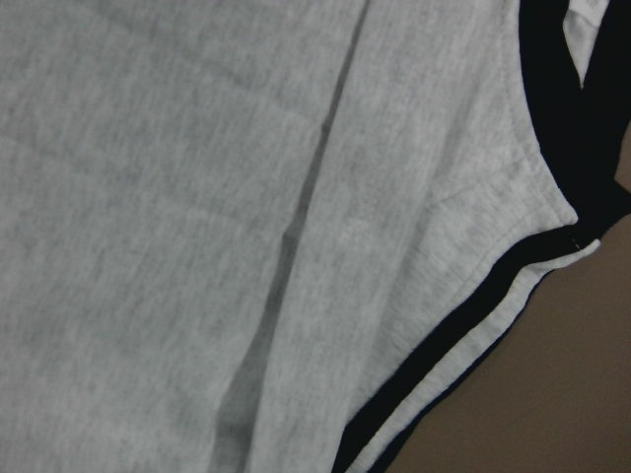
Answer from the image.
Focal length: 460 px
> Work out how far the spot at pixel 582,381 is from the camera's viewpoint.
8.3 inches.
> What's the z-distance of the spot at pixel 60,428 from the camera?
5.8 inches.
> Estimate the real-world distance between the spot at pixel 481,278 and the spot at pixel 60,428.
6.1 inches.
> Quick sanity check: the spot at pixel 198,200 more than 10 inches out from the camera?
Nope.
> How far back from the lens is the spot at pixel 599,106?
7.0 inches.
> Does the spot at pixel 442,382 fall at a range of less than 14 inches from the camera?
Yep.
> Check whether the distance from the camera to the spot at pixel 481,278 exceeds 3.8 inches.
Yep.
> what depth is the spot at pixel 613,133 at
7.2 inches.
